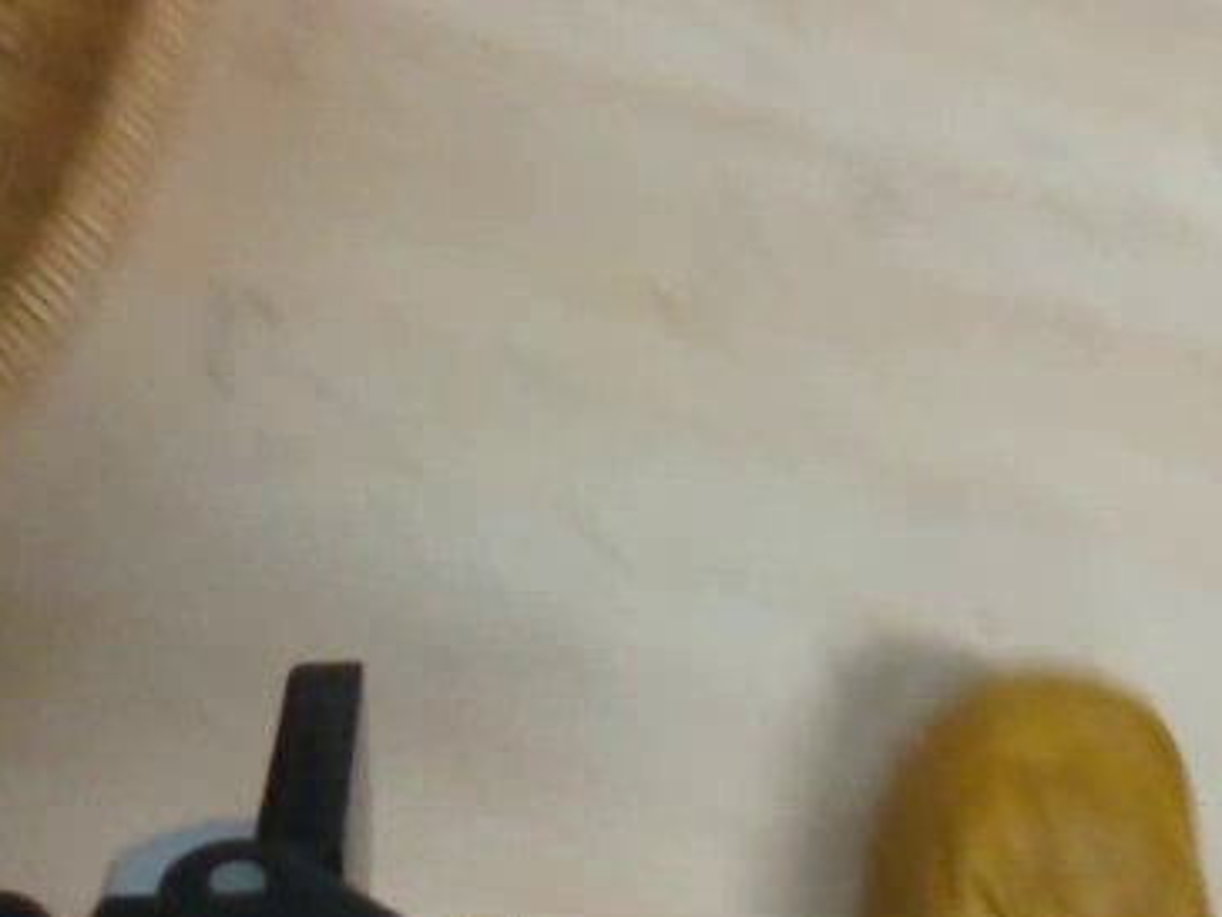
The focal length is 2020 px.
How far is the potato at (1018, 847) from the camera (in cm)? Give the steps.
True size: about 6.0 cm
Opposite edges: (858, 850), (1200, 844)
Size in pixels = sqrt((1200 - 858)^2 + (850 - 844)^2) = 342 px
Depth = focal length * true size / size in pixels = 2020 * 6.0 / 342 = 35.4 cm
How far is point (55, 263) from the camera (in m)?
0.330
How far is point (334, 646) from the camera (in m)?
0.384
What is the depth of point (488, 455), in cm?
39.6
